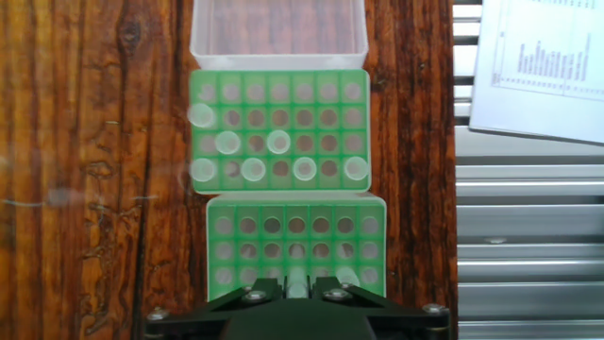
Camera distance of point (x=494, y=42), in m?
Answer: It's about 0.416m away.
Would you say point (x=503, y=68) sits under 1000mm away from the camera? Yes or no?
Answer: Yes
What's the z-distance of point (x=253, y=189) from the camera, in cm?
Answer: That's 28.0cm.
